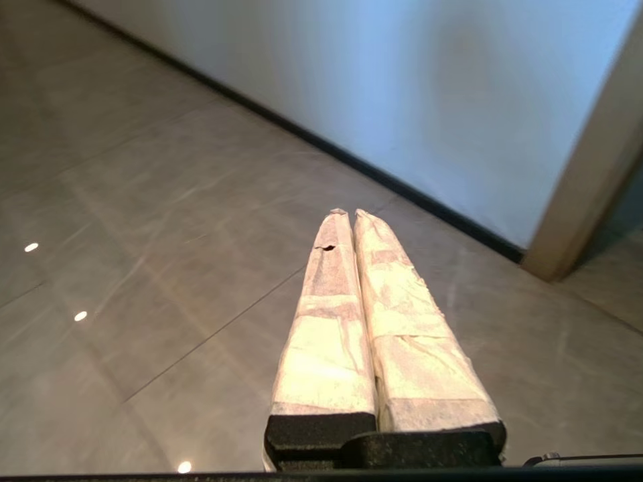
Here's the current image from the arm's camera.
<question>How much distance separates the camera from the surface at x=41, y=219?</question>
<answer>119.7 cm</answer>
<question>Could you check which is nearer to the camera, the surface at x=130, y=348 or the surface at x=282, y=25?</question>
<answer>the surface at x=130, y=348</answer>
<question>Depth of the surface at x=268, y=92 from the viewer?</question>
<answer>136.9 cm</answer>
<question>Determine the distance from the surface at x=284, y=257 to the surface at x=11, y=117.</question>
<answer>125.4 cm</answer>
<question>What's the camera's distance to the surface at x=11, y=117?</question>
<answer>157.0 cm</answer>
<question>camera to the surface at x=234, y=393 distance pls</question>
<answer>83.3 cm</answer>
